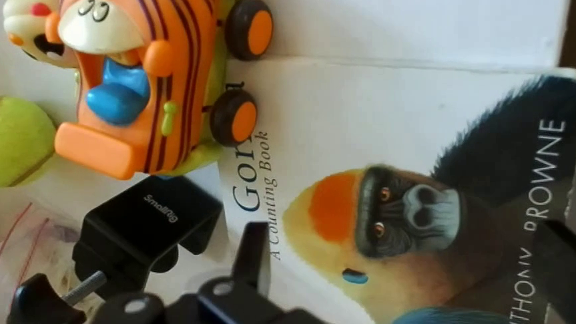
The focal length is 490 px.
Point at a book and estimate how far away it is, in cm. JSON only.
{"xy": [402, 169], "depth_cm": 24.0}
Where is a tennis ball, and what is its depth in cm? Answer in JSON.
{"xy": [1, 132], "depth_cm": 32.2}
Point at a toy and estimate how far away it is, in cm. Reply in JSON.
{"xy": [31, 4], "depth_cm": 25.8}
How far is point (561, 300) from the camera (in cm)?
14.2
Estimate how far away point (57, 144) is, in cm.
24.0
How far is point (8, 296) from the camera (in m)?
0.340
